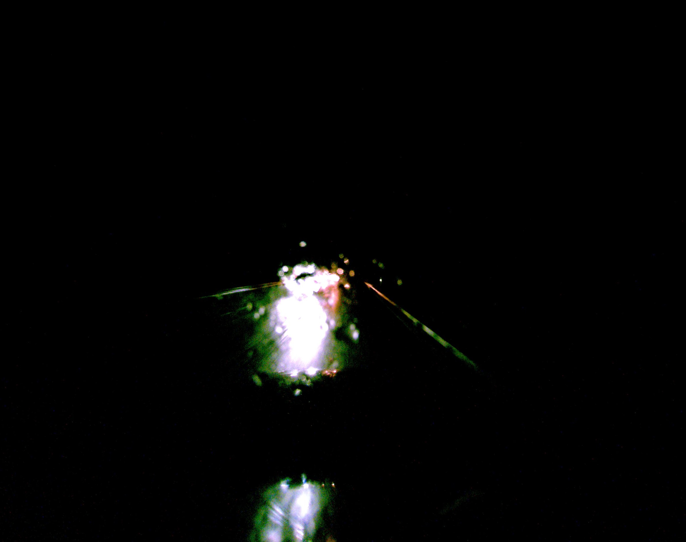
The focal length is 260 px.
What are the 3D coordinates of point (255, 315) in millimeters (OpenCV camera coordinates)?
(-3290, 1622, 9138)

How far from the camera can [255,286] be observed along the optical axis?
1638 centimetres

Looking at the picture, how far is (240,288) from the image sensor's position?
47.6 ft

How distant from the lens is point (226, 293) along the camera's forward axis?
1236 cm

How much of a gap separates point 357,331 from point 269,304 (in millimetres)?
6684

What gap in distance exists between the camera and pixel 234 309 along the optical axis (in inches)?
427

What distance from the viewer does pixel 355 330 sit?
674 cm

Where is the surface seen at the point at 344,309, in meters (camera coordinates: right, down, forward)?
(-0.13, 1.59, 10.39)

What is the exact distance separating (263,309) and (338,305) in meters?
3.21

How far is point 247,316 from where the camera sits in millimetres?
9134

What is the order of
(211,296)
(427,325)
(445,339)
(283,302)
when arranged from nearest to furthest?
(445,339) < (427,325) < (211,296) < (283,302)

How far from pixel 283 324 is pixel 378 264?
39719mm

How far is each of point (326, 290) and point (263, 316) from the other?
1103 centimetres

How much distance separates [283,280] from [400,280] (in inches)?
430

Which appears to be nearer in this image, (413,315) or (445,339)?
(445,339)

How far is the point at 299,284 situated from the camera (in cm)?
1889

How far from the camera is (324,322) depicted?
764cm

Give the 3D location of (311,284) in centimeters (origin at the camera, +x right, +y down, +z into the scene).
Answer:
(-275, 112, 1922)

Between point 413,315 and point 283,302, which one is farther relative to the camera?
point 283,302

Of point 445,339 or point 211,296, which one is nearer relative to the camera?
point 445,339

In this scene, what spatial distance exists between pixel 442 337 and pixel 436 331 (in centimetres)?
56

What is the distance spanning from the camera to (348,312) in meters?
9.62

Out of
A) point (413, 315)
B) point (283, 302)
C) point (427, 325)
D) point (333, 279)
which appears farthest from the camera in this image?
point (333, 279)
